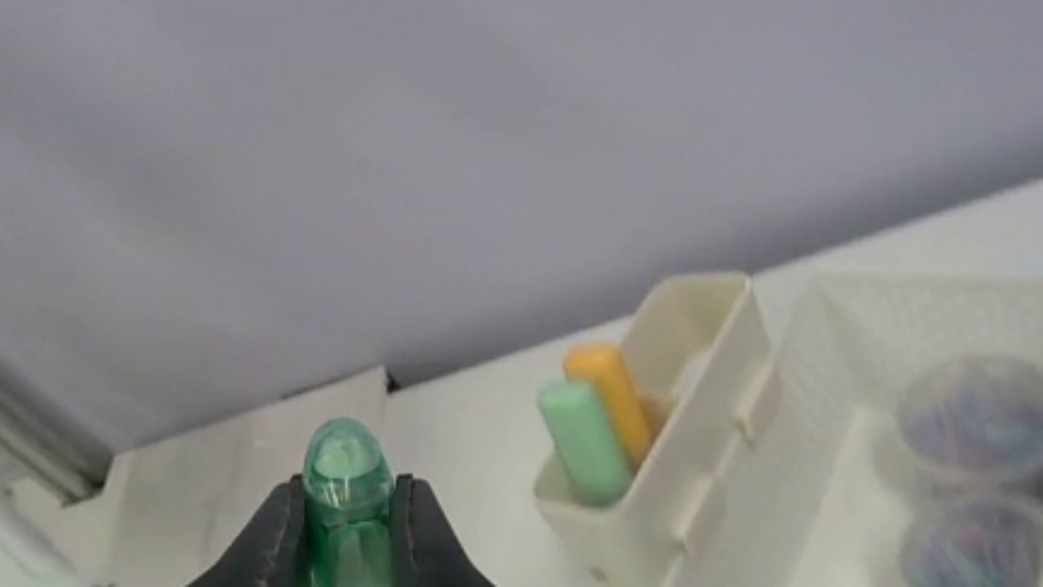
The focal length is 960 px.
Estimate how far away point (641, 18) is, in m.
0.490
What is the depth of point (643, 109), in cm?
52.8
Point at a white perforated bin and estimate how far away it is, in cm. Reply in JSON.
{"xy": [824, 493], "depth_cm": 45.3}
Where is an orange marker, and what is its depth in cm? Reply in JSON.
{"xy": [592, 361], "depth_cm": 36.0}
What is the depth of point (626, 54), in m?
0.505
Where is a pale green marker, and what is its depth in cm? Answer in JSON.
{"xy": [592, 457], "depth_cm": 35.5}
